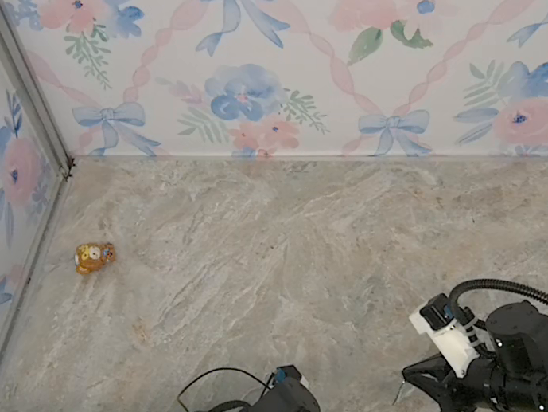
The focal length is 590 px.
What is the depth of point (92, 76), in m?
1.11
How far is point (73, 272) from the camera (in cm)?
104.6
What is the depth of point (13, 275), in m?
1.09
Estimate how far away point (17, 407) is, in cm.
90.4
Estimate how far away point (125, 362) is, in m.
0.95
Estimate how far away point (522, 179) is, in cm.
121.4
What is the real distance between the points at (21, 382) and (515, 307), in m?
0.75
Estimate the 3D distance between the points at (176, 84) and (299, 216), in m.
0.34
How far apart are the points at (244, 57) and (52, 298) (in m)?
0.54
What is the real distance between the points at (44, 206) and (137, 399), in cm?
50.8
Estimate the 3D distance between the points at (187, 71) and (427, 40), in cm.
44.4
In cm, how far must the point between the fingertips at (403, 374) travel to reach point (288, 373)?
15.6
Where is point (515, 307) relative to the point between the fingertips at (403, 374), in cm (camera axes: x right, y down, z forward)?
10.1, -10.8, -13.8
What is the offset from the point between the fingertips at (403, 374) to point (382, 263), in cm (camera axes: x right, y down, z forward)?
0.6, -12.5, 29.5
